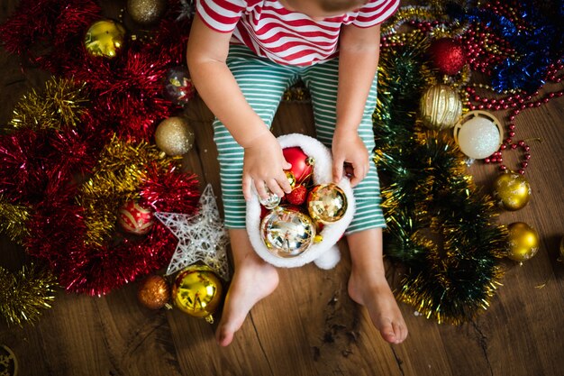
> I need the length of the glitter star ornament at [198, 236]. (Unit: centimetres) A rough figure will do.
15 cm
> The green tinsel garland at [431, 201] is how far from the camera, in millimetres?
1059 mm
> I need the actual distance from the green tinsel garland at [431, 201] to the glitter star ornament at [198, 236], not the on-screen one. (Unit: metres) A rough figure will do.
0.37 m
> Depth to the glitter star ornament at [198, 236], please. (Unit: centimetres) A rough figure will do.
107 cm
